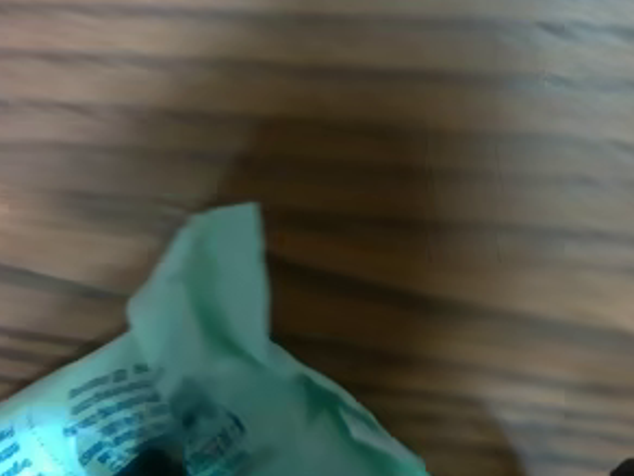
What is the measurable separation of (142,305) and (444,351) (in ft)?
0.154

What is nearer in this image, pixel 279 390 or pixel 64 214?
pixel 279 390

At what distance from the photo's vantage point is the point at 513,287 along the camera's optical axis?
108 mm

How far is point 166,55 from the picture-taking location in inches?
4.31

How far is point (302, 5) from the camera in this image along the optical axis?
0.105m

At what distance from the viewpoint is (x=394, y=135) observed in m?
0.106

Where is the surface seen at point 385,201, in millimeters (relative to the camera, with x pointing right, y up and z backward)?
(11, 6, -108)

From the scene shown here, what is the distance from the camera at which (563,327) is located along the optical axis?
0.108 metres

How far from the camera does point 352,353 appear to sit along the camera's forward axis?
11.3cm

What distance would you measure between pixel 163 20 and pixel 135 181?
0.97 inches

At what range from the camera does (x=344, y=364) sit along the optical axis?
0.114 m

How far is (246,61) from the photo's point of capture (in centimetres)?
10.8

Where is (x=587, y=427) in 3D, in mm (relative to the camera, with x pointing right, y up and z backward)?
(44, -31, -110)

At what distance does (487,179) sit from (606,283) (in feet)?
0.083

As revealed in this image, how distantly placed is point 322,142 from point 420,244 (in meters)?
0.022

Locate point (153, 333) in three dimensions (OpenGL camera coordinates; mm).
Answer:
(-22, -13, -102)

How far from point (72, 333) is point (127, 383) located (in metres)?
0.021

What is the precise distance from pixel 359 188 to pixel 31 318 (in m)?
0.057

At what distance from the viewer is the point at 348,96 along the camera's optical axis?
0.106m
